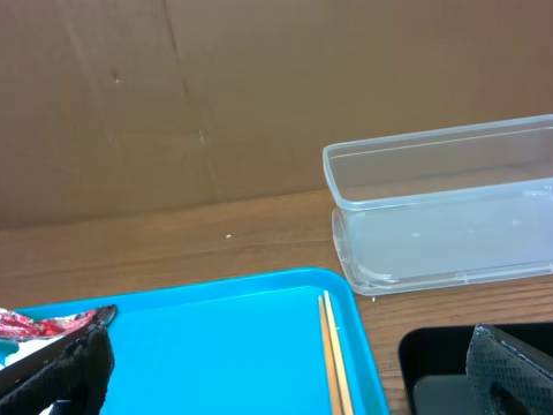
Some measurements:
The point at 468,255 and the point at 214,185: which one is nearer to the camera?
the point at 468,255

Which sits further from the lens, the point at 236,93 or the point at 517,391?
the point at 236,93

Camera distance of the point at 469,203?
32.9 centimeters

What's the length of the vector from the point at 469,203 to the point at 500,310?
10.0 centimeters

Out of the point at 500,310 and the point at 179,268, which is closer in?
the point at 500,310

